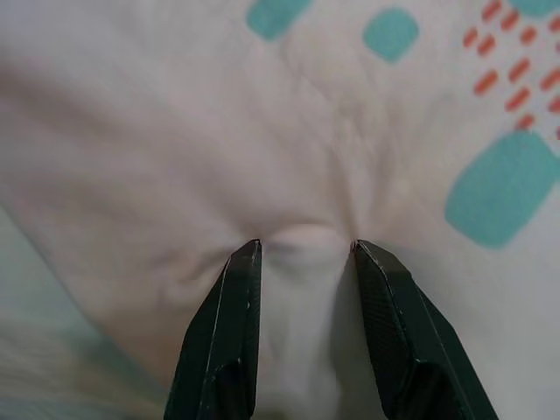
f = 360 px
does the spot at (378,269) exceed 110 millimeters in distance from the camera
Yes or no? -> No.
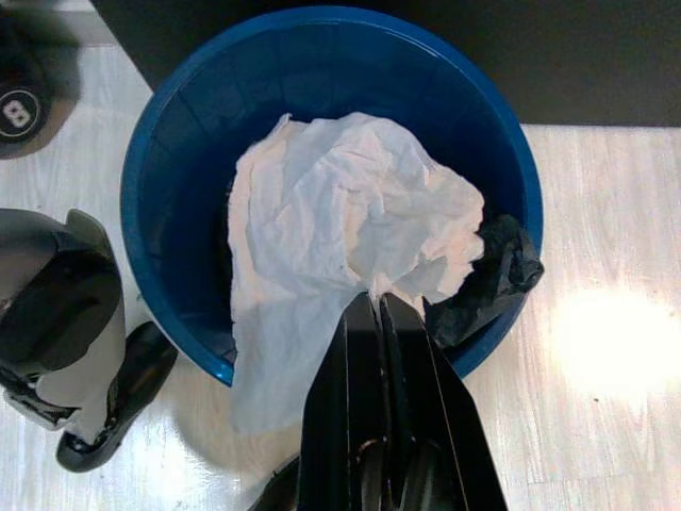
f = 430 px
does the spot at (206,456) exceed 250 millimeters in distance from the camera
Yes or no? -> Yes.
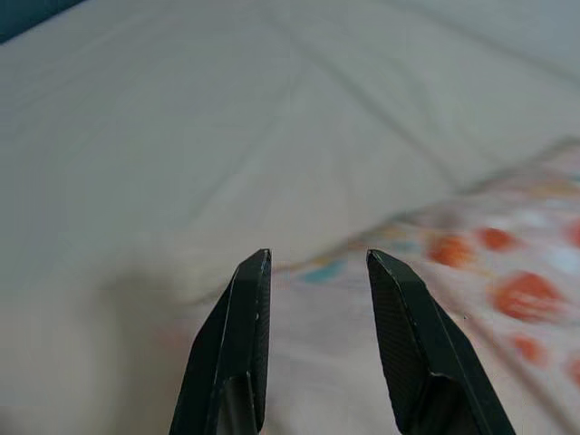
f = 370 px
does the spot at (430,240) exceed 600 millimeters in distance from the camera
Yes or no? -> No.
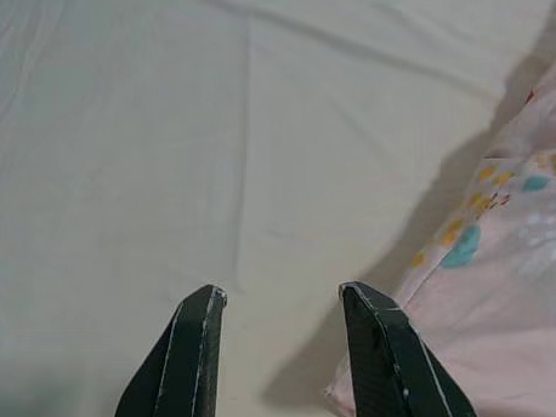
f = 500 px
does the spot at (124,326) exceed 200 millimeters in distance from the camera
Yes or no? -> Yes.
